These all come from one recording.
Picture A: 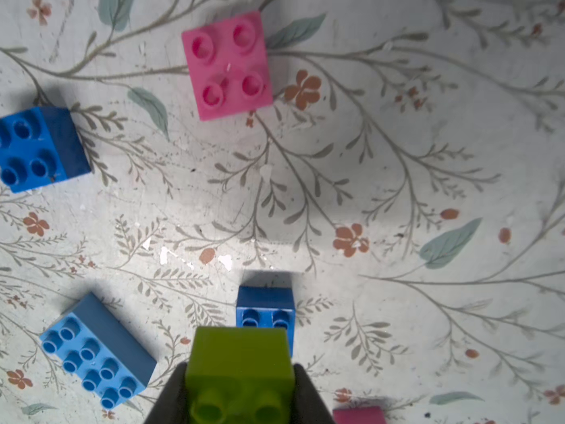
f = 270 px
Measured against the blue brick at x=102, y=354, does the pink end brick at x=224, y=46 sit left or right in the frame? Right.
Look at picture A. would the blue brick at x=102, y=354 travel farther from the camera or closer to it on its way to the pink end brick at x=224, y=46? Closer.
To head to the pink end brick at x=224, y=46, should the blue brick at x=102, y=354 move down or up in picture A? Up.
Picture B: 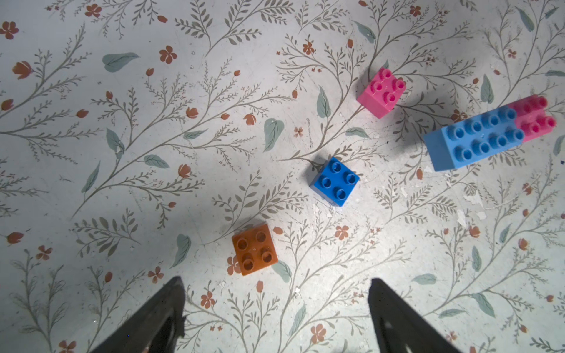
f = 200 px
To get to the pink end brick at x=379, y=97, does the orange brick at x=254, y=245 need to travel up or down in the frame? Up.
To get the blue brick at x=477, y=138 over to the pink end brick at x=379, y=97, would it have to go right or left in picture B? Left.
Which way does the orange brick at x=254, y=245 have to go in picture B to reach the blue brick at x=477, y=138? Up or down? Up.
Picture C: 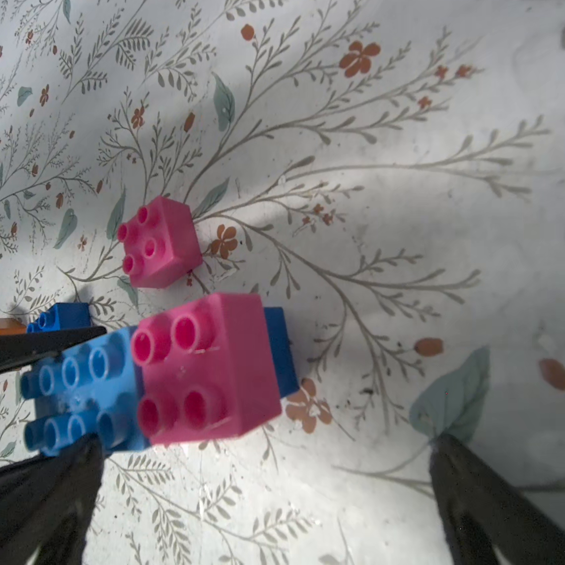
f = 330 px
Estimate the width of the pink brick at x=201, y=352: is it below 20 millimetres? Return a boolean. False
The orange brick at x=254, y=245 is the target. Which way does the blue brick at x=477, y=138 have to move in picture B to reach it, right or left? Left.
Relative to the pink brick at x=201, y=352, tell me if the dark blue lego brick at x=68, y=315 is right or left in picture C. Left.
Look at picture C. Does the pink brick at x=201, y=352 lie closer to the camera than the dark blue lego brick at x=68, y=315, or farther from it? Closer.
